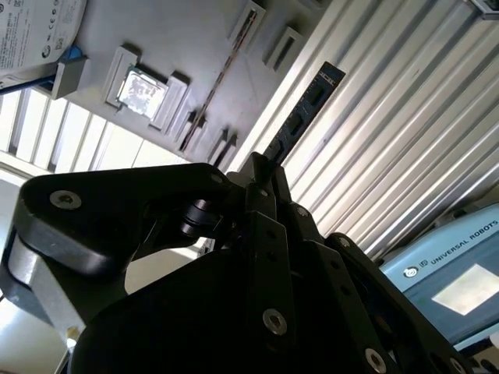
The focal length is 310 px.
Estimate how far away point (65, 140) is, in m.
0.315
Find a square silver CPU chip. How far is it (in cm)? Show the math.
Location: (143, 93)
Edge pixels: (122, 83), (161, 103)
Size in the image = √((161 − 122)² + (103 − 83)²) = 44 px
Real size ≈ 3.7 cm
Distance = focal length × real size ÷ size in the image = 310 × 3.7 ÷ 44 = 26.1 cm
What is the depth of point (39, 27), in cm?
20.5
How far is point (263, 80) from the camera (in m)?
0.281
